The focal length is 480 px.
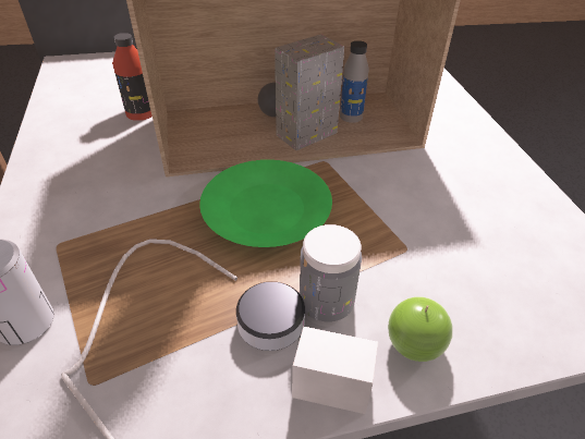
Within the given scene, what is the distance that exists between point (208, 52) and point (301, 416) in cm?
67.1

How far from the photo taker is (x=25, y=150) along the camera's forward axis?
87.3 cm

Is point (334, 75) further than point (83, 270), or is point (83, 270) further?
point (334, 75)

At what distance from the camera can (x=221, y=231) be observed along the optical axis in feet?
2.305

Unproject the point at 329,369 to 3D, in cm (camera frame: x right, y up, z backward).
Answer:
(3.8, -15.4, -48.9)

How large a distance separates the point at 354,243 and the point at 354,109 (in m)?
0.440

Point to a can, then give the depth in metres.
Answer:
[270,316], 0.577 metres

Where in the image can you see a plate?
[265,203]

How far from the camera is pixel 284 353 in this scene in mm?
581

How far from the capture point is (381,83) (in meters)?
1.019

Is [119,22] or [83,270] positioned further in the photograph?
[119,22]

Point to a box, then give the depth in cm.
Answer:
(307, 89), 80.1 cm

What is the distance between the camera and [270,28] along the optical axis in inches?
35.11

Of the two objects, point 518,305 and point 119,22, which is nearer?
point 518,305

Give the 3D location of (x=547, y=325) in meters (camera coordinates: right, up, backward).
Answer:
(0.335, -0.139, -0.611)

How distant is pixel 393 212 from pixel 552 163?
205.5cm

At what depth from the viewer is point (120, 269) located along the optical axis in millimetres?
674

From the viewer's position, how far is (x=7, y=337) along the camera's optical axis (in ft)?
1.879

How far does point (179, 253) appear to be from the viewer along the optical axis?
0.697 m

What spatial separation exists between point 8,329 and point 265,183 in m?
0.415

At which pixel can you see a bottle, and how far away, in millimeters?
(131, 78), 889 millimeters
